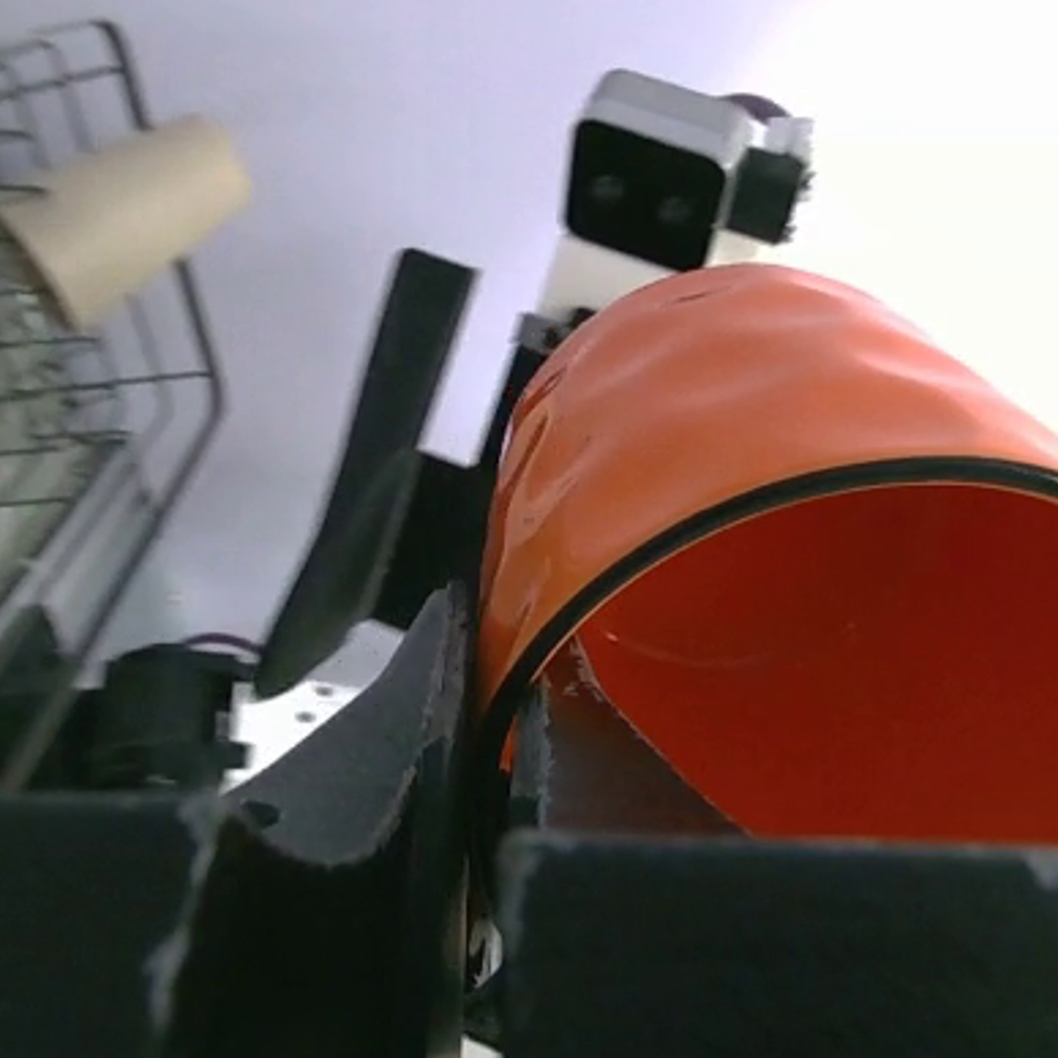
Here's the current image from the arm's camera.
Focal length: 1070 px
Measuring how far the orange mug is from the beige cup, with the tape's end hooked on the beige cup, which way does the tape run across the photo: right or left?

right

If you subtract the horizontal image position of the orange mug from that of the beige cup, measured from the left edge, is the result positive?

no

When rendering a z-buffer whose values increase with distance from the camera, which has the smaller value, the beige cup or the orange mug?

the orange mug

